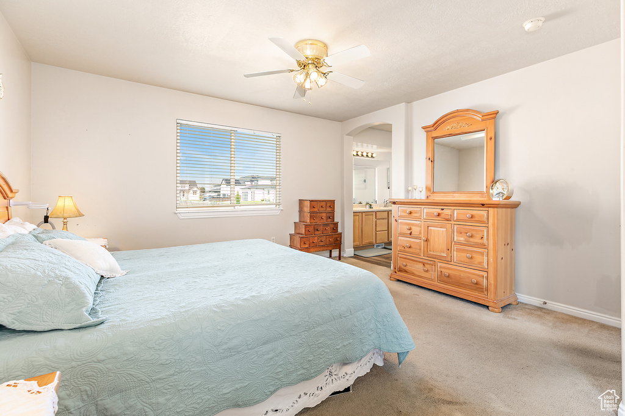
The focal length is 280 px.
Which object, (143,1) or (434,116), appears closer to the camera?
(143,1)

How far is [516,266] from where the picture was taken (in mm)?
3256

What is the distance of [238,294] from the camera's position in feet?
4.93

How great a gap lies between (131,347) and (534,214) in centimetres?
378

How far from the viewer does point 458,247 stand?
3193 mm

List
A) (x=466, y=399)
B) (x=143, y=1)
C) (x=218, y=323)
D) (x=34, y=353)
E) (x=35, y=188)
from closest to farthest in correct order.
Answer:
(x=34, y=353)
(x=218, y=323)
(x=466, y=399)
(x=143, y=1)
(x=35, y=188)

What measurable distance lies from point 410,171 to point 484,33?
2161 millimetres

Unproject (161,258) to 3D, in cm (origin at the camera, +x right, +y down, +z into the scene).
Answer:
(-127, 42, 237)

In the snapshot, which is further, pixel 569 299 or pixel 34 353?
pixel 569 299

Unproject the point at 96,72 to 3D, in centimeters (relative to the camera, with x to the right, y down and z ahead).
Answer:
(-250, -157, 326)

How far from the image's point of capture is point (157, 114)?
371cm

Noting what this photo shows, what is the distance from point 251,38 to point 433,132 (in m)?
2.72

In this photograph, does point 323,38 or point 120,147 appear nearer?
point 323,38

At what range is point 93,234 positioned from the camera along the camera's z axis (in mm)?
3375

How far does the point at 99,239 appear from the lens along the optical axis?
3025 mm

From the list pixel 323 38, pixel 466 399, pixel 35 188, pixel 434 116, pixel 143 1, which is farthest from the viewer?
pixel 434 116

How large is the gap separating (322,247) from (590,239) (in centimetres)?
331

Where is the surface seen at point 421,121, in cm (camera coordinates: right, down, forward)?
(164, -130, 423)

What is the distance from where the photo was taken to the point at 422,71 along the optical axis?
10.7 feet

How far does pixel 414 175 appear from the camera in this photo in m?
4.32

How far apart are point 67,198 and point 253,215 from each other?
7.55 ft

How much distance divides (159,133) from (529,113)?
4.49 meters

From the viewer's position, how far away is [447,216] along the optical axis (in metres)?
3.31
